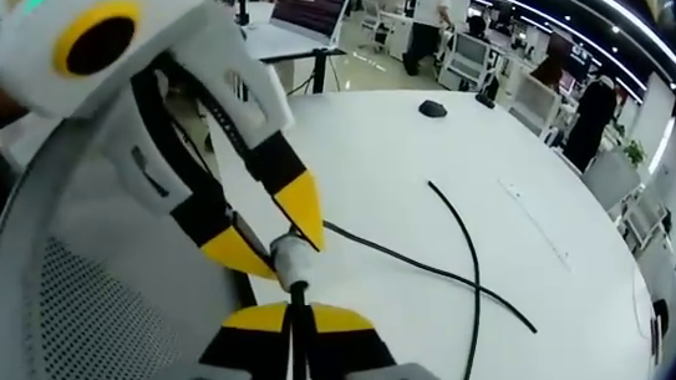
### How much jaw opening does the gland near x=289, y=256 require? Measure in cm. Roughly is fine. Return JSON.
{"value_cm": 2}

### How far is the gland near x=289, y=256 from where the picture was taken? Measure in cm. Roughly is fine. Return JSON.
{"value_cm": 12}

